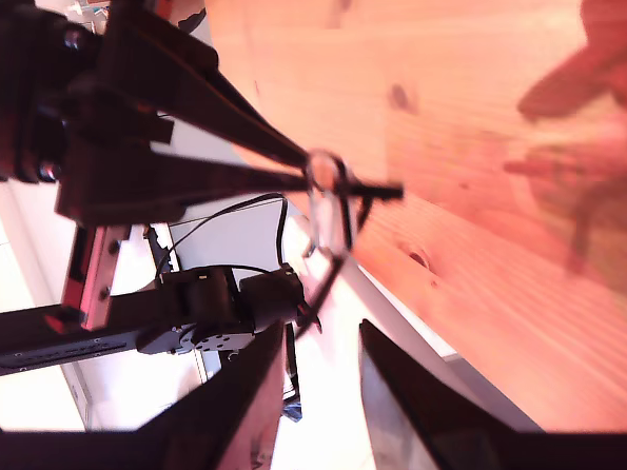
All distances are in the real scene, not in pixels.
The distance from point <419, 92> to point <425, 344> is 0.17 m.
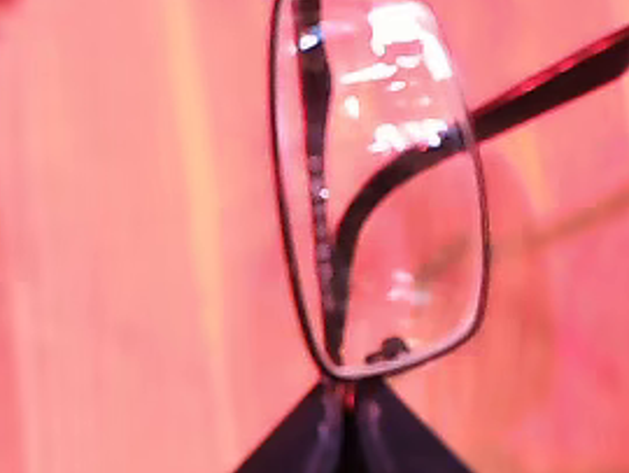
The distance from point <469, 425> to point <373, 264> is 0.09 m.
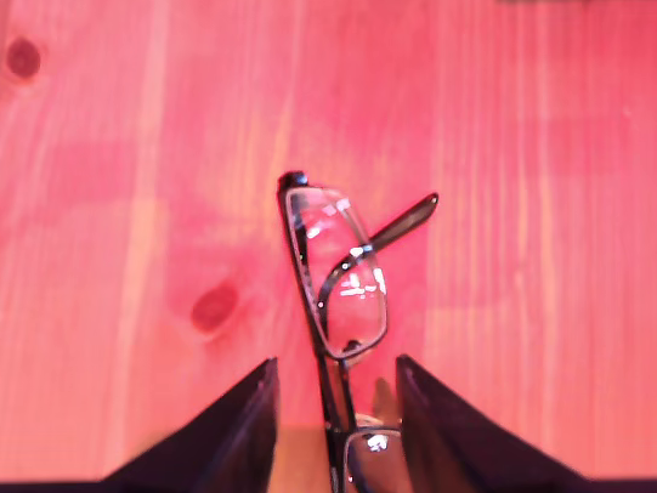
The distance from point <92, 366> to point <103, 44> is 0.10 m.
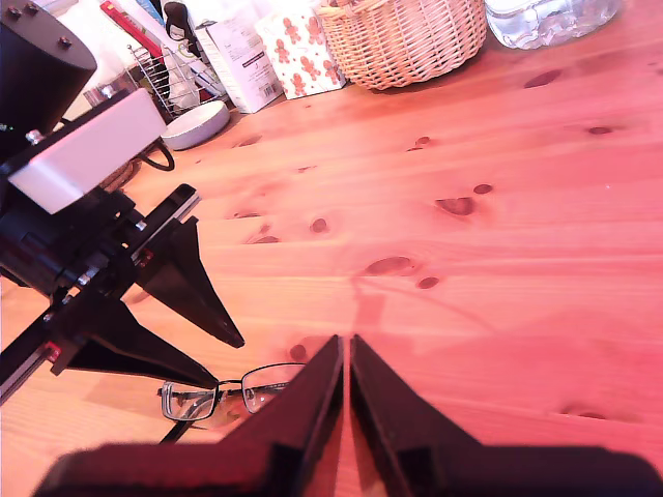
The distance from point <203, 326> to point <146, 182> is 0.54 m.
